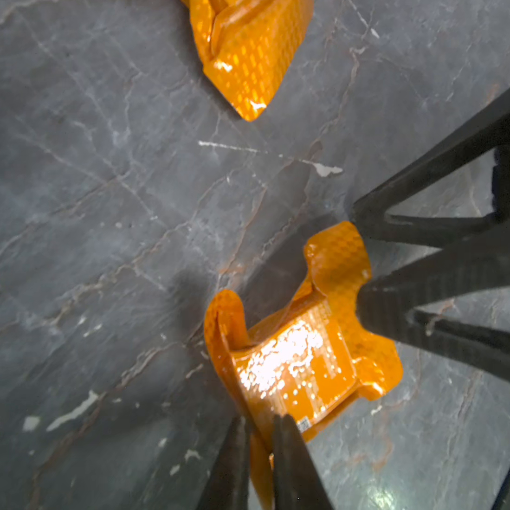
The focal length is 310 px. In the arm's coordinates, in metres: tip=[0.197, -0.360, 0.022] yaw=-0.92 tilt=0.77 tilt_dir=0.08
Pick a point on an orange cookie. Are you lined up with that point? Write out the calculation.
Orange cookie: pixel (296, 360)
Where the gripper would land if lowered straight down: (260, 428)
Error right in the image ≈ 0.012 m
Error up in the image ≈ 0.019 m
Image right, in the arm's axes = (cos(yaw), sin(yaw)) = (cos(-0.92), sin(-0.92)) = (0.606, -0.796)
Image up, in the arm's axes = (-sin(yaw), cos(yaw)) = (0.796, 0.606)
Move = error right · image right + error up · image up = 0.012 · (0.606, -0.796) + 0.019 · (0.796, 0.606) = (0.022, 0.002) m
Goal = tip + move = (0.197, -0.360) + (0.022, 0.002) = (0.219, -0.358) m
Distance to move = √(0.022² + 0.002²) = 0.022 m
Lined up (within 0.02 m)? 0.022 ≥ 0.02, so no
